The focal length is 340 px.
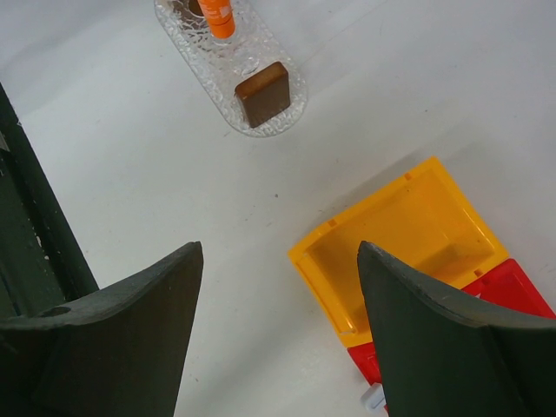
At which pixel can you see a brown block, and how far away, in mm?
(262, 91), 364 mm

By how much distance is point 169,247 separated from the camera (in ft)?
1.379

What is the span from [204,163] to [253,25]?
204 millimetres

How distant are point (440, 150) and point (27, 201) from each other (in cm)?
53.8

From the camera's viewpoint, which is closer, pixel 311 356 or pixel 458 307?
pixel 458 307

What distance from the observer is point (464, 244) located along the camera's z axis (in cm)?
36.3

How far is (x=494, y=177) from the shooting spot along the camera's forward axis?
0.406 metres

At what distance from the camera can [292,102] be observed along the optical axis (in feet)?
1.435

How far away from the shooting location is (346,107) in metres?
0.435

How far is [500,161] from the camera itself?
409 mm

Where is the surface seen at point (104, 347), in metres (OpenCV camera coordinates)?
(-0.036, 0.028, 0.068)

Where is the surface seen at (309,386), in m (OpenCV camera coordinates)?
(0.031, 0.198, 0.381)

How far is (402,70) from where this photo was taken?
1.437 feet

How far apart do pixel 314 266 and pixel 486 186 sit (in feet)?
0.766

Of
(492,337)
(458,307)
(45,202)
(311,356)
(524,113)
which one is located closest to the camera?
(492,337)

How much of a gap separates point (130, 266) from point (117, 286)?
14.08 inches

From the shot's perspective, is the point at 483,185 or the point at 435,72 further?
the point at 435,72

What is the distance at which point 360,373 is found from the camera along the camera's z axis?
380mm

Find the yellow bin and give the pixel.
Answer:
[408, 195]
